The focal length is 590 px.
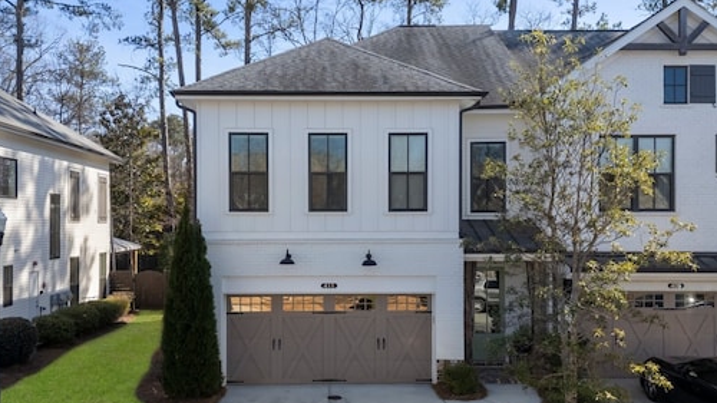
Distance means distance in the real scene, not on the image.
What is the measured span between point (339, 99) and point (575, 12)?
18.0m

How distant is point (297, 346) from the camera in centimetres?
1362

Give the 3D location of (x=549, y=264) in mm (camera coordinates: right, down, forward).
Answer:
(3253, 1078, 10110)

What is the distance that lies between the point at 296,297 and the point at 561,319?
6.28 meters

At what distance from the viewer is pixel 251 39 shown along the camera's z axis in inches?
1061

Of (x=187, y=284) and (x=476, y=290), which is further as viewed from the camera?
(x=476, y=290)

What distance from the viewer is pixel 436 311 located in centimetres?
1359

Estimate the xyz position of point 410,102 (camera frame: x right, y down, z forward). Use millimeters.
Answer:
(1192, -2262, 13630)

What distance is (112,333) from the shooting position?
19.5 meters

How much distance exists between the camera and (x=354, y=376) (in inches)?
538

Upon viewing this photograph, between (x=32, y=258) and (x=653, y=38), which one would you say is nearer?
(x=653, y=38)

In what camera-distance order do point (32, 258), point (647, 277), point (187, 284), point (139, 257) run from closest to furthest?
point (187, 284) → point (647, 277) → point (32, 258) → point (139, 257)

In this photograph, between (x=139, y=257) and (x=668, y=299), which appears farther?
(x=139, y=257)

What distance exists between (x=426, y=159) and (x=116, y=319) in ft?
46.8

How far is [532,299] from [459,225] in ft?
12.7

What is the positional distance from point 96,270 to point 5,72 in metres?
14.6

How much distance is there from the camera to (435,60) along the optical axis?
1781cm

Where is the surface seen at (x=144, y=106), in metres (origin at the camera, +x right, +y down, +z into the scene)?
(-11.09, -4.89, 30.19)

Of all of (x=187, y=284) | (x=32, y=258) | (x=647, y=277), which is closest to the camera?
(x=187, y=284)

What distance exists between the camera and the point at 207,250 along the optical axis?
12993 millimetres

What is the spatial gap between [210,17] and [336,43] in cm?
1273

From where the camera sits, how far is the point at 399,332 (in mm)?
13793

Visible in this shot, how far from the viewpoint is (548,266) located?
1021cm
